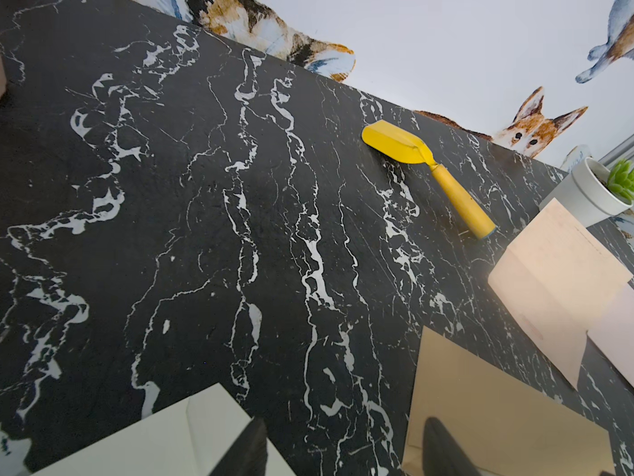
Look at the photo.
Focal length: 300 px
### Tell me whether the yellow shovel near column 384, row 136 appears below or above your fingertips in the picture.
The yellow shovel near column 384, row 136 appears above the fingertips in the picture.

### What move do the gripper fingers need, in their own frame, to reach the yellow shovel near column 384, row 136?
To bring the fingertips to the yellow shovel, the gripper must move 0.046 m to the right, 0.051 m up and 0.334 m forward.

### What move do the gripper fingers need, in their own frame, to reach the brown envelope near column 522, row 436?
To bring the fingertips to the brown envelope near column 522, row 436, the gripper must move 0.152 m to the right, 0.154 m down and 0.107 m forward.

